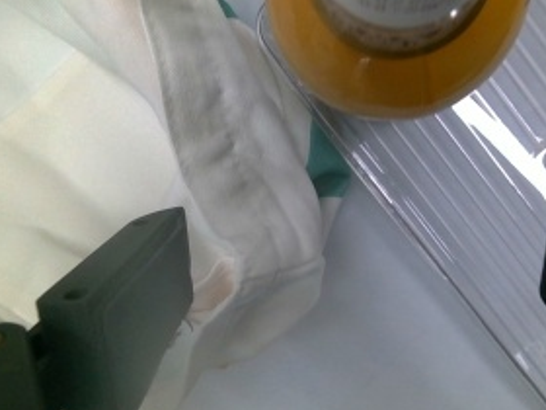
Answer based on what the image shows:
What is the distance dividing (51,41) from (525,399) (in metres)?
0.338

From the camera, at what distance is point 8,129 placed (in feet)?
0.868

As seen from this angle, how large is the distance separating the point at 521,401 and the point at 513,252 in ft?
0.300

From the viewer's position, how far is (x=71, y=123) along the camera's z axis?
257 mm

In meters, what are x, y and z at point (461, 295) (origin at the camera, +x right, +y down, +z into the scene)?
(0.105, 0.051, 0.226)

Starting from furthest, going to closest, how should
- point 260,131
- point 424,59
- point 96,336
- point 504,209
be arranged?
point 504,209
point 260,131
point 424,59
point 96,336

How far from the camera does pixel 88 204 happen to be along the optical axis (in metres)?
0.263

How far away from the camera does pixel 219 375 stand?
10.70 inches

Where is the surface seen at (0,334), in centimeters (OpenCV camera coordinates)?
(-3.8, 1.9, 6.6)

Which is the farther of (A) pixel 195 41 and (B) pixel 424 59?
(A) pixel 195 41

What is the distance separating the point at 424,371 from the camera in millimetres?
241

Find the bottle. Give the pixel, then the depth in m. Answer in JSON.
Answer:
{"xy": [398, 34], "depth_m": 0.099}

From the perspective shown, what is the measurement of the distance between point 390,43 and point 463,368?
8.06 inches

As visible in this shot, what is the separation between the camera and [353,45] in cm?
11.3

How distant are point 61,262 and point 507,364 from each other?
252 mm

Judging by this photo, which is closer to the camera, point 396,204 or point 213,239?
point 213,239

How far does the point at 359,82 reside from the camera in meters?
0.121

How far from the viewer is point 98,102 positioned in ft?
0.822
